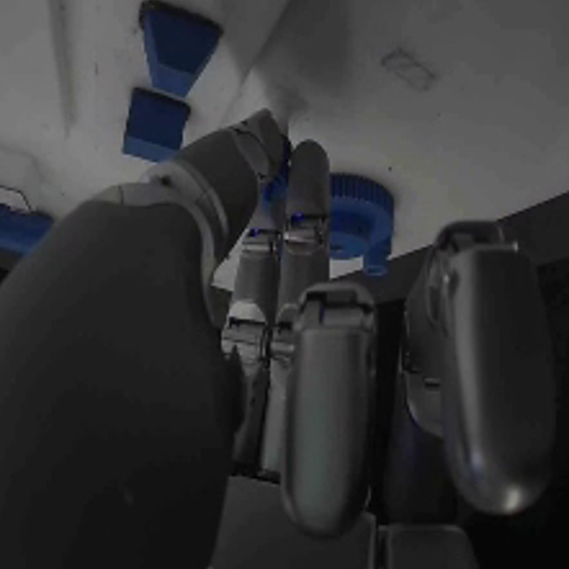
Between the spot at (50, 124) and the spot at (341, 55), the one that lies farther from the camera is the spot at (50, 124).
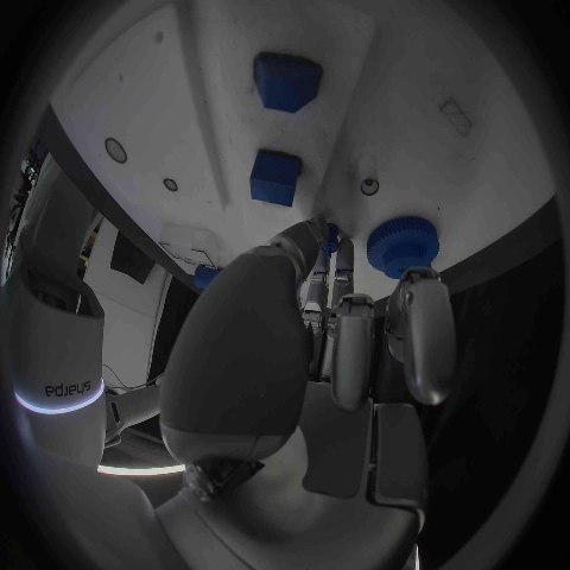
Between the spot at (149, 348) and the spot at (285, 204), the one that lies farther from the camera is the spot at (149, 348).
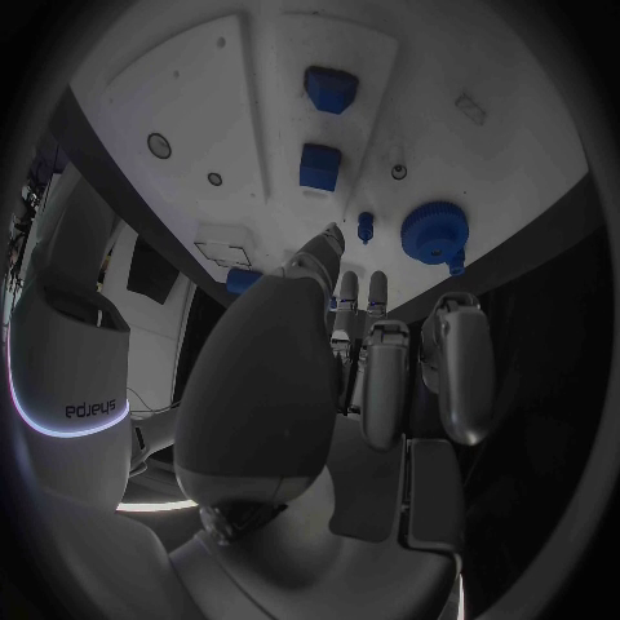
Between the spot at (301, 218) and the spot at (367, 187), the one that lies farther from the camera is the spot at (301, 218).
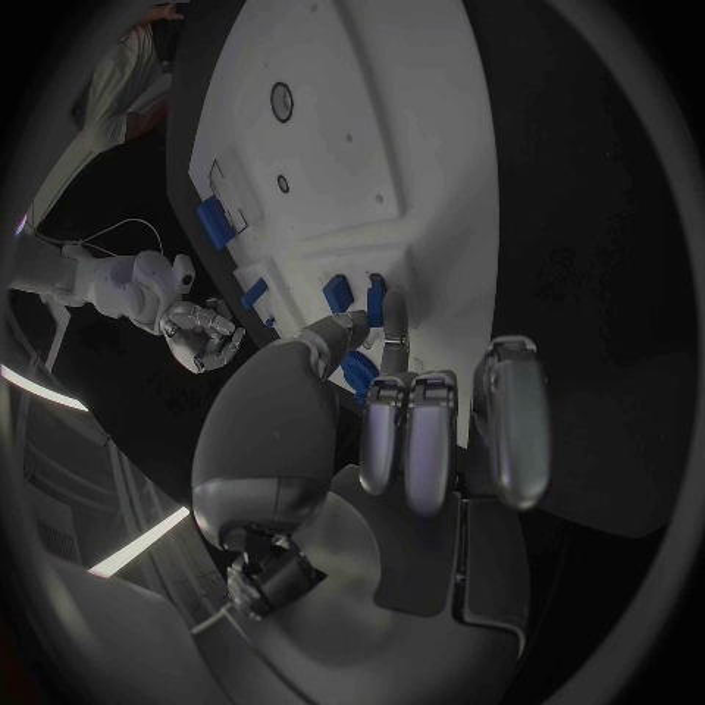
Between the spot at (372, 320) and the spot at (403, 135), the one that lies farther from the camera is the spot at (372, 320).
